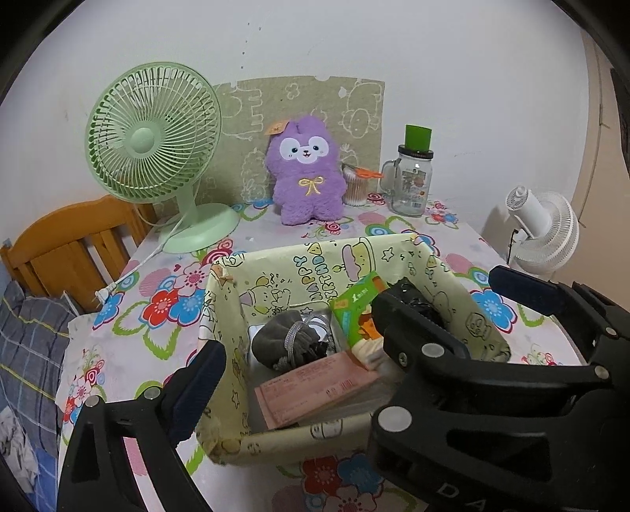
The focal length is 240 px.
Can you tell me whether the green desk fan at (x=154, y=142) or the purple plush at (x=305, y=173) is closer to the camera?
the green desk fan
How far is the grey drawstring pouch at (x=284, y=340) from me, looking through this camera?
I'd say 7.7 in.
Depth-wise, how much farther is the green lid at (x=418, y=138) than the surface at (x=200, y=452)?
That's about 8.6 in.
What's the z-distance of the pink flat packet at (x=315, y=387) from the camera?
About 6.6 in from the camera.
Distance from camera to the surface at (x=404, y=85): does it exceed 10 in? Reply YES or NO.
YES
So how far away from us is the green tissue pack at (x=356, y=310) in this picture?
About 7.7 in from the camera.
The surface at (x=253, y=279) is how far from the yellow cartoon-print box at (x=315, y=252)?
2.3 in
